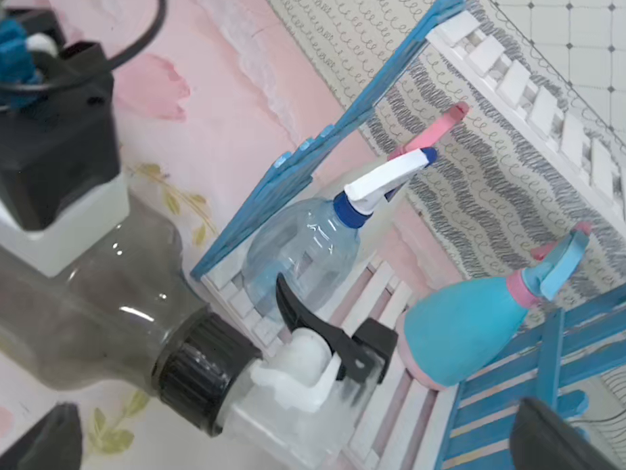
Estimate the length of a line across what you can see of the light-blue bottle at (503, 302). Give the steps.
Real size ≈ 19.9 cm
Edge pixels: (404, 363), (584, 253)
Size in the image = √((584 - 404)² + (363 - 253)²) = 211 px
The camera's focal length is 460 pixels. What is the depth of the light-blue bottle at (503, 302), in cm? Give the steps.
Distance from the camera = focal length · real size / size in the image = 460 · 19.9 / 211 = 43.4 cm
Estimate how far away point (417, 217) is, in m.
0.702
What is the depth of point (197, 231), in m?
0.468
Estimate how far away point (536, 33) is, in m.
0.587
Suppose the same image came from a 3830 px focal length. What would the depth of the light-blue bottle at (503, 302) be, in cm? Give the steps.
Distance from the camera = focal length · real size / size in the image = 3830 · 19.9 / 211 = 361.2 cm
